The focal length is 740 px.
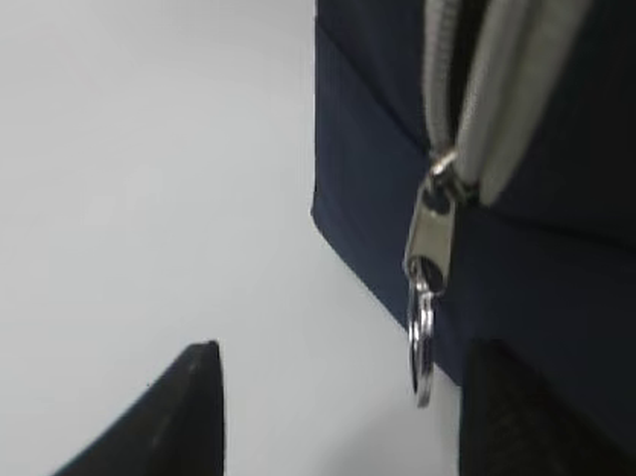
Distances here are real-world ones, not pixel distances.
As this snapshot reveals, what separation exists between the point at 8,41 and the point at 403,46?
26.7 centimetres

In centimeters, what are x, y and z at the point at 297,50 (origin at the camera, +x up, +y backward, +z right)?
(7.7, -30.8, -0.8)

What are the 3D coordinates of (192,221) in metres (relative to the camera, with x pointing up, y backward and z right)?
(0.006, -0.256, -0.043)

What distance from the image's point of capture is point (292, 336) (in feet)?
0.733

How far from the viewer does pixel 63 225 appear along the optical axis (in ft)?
0.858

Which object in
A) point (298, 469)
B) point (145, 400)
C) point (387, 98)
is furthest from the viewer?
point (298, 469)

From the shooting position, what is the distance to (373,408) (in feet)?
0.676

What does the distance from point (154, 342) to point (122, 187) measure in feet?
0.225

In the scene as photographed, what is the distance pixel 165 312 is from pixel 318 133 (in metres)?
0.086

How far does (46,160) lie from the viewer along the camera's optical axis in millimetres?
283

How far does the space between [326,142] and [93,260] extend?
0.356ft

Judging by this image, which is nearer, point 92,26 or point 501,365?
point 501,365

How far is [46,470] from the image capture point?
0.675ft

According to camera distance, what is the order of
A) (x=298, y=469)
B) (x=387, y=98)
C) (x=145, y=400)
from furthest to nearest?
(x=298, y=469) → (x=387, y=98) → (x=145, y=400)

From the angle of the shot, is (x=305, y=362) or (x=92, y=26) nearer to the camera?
(x=305, y=362)

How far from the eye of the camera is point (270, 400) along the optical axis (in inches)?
8.32

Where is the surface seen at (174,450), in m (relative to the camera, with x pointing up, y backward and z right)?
(-0.025, -0.090, -0.017)

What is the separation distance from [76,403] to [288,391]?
2.39 inches

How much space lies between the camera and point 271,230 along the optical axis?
0.250 m

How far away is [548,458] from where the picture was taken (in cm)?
8.2

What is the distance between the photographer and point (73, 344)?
23.0cm

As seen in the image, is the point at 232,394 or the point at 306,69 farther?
the point at 306,69

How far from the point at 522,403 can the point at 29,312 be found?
18.6 centimetres
